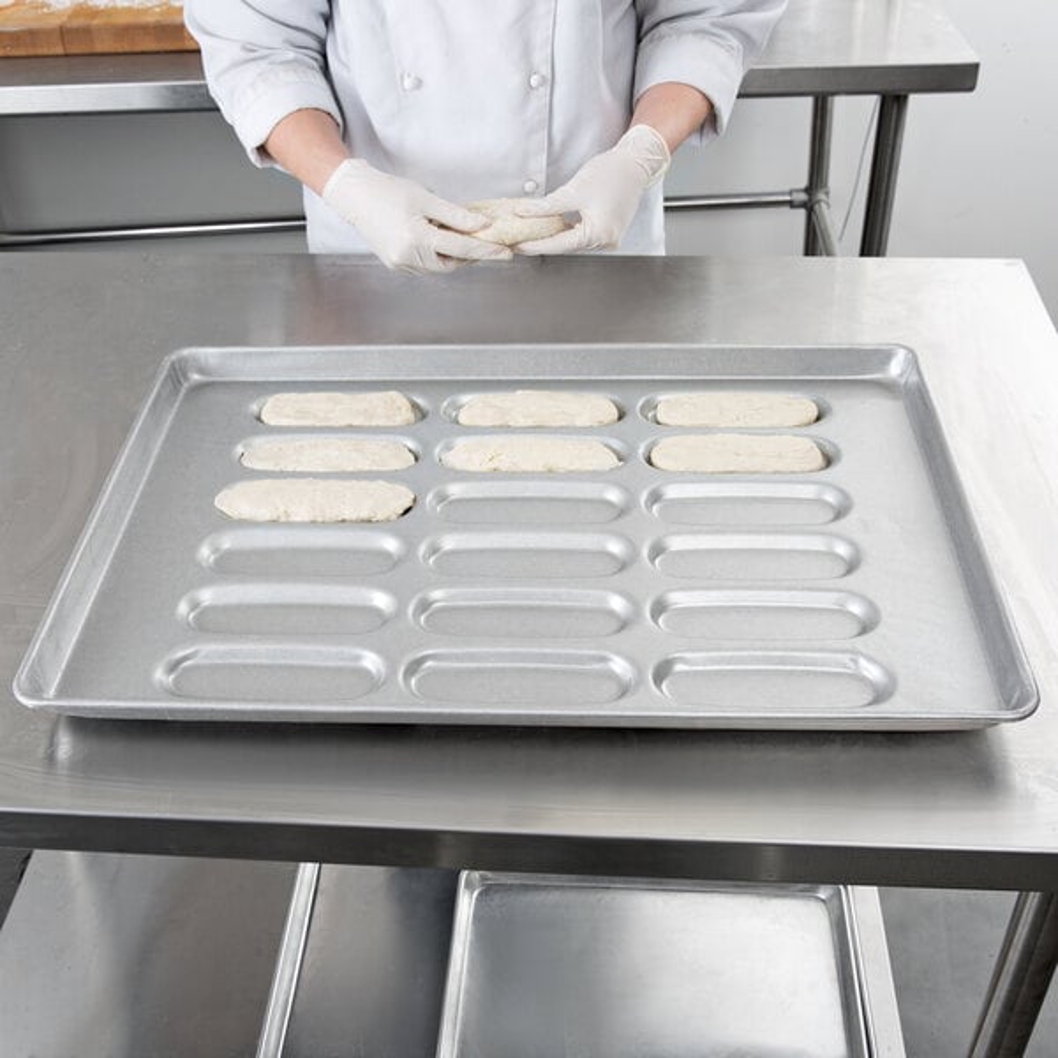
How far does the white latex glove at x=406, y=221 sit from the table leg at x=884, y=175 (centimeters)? 110.1
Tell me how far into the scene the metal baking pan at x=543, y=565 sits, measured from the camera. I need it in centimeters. 141.1
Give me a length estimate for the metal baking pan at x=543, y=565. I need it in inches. 26.2
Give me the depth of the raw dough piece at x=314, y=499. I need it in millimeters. 1475
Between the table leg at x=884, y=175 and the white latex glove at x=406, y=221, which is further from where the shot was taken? table leg
